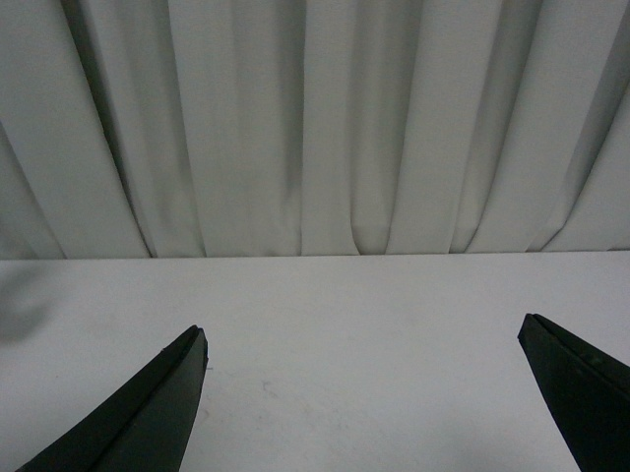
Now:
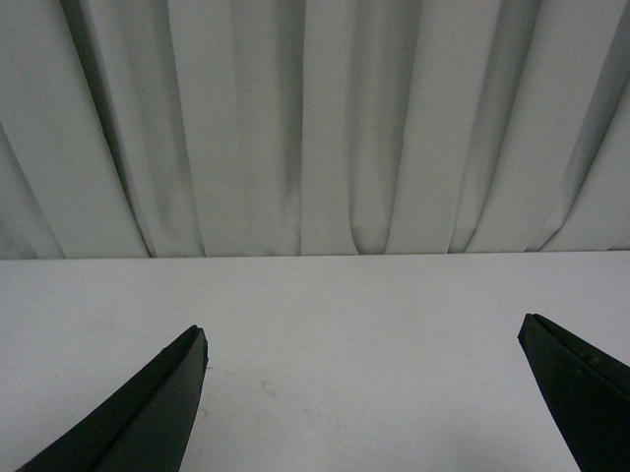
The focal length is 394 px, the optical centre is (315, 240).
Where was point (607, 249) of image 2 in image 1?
[609, 249]
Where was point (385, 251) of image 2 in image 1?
[386, 251]
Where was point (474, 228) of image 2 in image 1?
[475, 228]
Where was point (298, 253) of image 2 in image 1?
[299, 253]
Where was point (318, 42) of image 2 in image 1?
[319, 42]
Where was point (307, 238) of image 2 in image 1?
[308, 238]
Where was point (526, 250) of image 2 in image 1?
[527, 250]
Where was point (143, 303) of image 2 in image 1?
[143, 303]
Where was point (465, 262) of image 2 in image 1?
[466, 262]
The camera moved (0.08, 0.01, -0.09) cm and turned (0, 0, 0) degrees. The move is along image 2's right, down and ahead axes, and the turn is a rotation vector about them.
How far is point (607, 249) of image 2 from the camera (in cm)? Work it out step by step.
In image 1: (609, 249)
Lens distortion: small
With the camera's turn undone = (609, 249) rotated by (0, 0, 0) degrees = (609, 249)
Shift in x = 609 - 607 = 2 px, too small to triangulate
Depth by eye ≈ 62.0 cm
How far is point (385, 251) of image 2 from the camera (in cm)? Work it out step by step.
In image 1: (386, 251)
Lens distortion: small
With the camera's turn undone = (386, 251) rotated by (0, 0, 0) degrees = (386, 251)
Shift in x = 386 - 385 = 1 px, too small to triangulate
Depth by eye ≈ 60.6 cm
